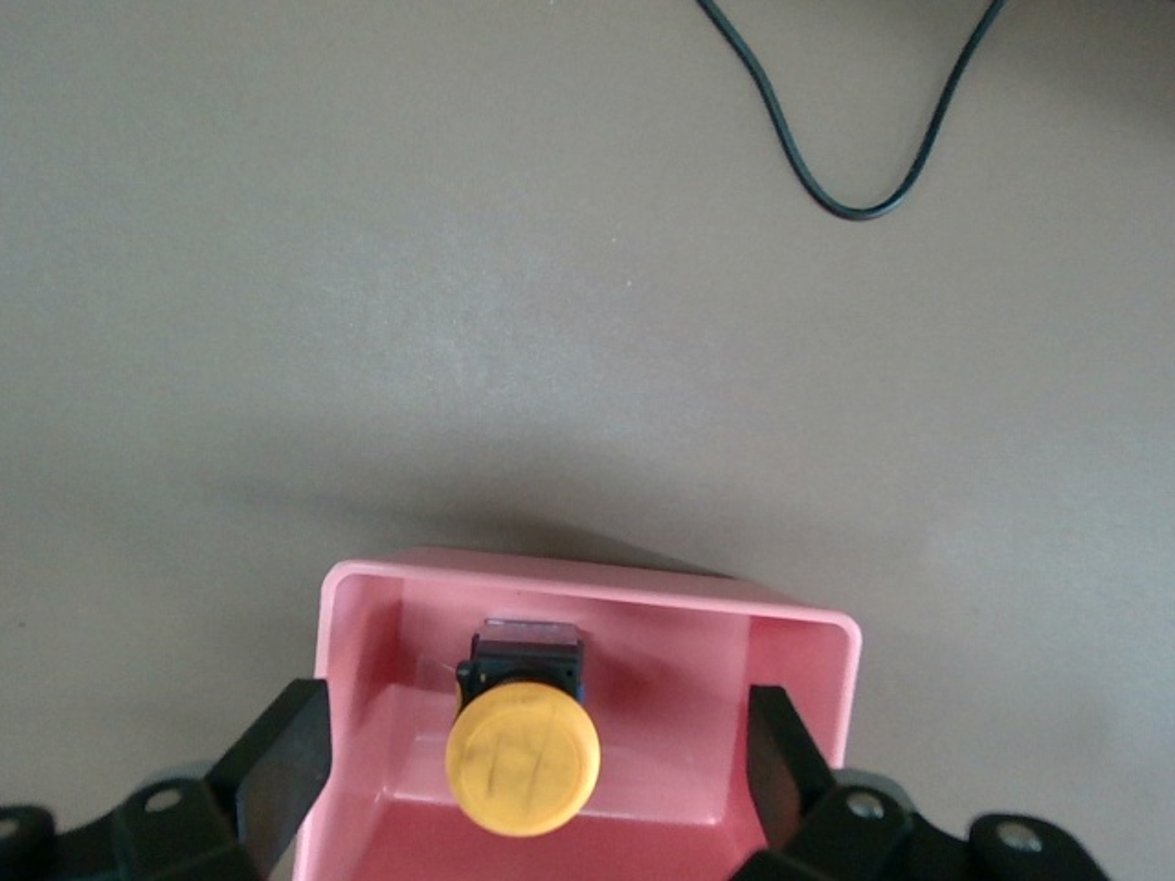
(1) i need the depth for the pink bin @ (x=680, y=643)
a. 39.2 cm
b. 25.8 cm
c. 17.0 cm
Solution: b
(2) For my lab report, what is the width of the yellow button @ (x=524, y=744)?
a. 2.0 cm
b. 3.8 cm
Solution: b
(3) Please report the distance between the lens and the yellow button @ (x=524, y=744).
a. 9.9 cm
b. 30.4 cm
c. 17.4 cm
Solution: c
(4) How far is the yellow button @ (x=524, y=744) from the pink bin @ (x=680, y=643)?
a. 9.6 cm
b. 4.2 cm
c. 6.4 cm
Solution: a
